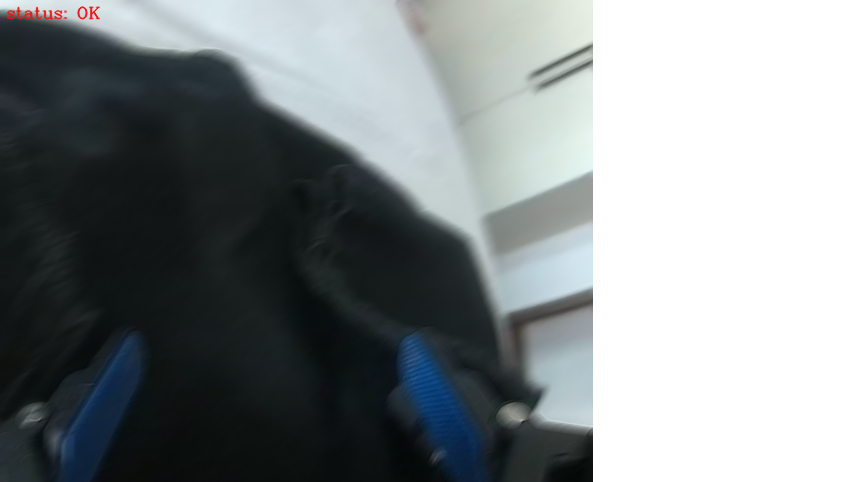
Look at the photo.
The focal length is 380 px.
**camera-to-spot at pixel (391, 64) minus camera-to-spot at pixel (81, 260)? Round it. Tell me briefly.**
The spot at pixel (391, 64) sits 37 centimeters further back.

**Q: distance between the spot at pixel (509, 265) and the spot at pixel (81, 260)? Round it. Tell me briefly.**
About 196 centimeters apart.

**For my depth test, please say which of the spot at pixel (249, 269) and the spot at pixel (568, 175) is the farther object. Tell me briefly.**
It would be the spot at pixel (568, 175).

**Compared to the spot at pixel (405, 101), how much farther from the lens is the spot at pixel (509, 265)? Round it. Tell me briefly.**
by 126 centimeters

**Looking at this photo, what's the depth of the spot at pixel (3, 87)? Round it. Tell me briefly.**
That's 11 centimeters.

